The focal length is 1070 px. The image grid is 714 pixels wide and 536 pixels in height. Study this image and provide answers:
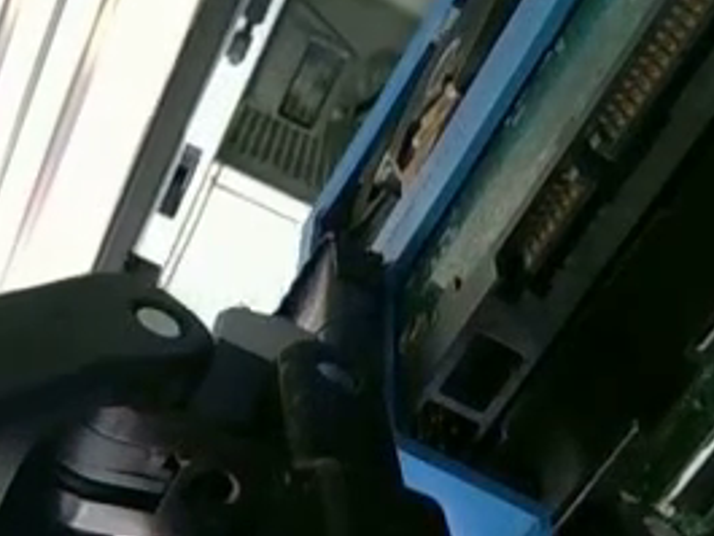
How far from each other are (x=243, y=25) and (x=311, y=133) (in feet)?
0.15

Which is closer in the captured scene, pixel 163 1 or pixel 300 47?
pixel 300 47

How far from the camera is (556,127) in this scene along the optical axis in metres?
0.12

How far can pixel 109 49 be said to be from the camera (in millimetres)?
514

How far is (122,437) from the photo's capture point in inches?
4.01

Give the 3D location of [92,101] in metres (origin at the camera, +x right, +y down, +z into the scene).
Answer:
(-0.125, -0.078, 0.524)

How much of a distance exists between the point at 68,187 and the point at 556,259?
1.483 feet

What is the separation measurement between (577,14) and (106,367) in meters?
0.07

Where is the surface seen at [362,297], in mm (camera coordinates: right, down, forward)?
(1, 4, 141)

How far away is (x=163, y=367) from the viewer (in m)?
0.10

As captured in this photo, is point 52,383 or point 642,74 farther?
point 642,74

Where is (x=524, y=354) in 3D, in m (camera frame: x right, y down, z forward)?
(0.019, 0.010, 0.124)

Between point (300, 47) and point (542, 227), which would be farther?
point (300, 47)

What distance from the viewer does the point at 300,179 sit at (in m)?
0.38

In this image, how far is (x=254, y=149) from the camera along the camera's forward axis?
374 mm

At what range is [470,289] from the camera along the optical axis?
0.415ft

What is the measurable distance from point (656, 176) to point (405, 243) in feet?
0.15

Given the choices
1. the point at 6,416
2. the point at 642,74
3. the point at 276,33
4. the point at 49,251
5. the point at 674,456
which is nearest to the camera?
the point at 6,416

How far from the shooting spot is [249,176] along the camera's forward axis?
0.37m

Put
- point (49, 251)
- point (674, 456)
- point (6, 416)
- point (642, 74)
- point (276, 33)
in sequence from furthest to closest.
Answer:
point (49, 251), point (674, 456), point (276, 33), point (642, 74), point (6, 416)

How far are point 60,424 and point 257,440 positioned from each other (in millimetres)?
23

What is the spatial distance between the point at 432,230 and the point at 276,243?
0.23 metres

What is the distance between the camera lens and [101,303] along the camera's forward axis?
107 mm
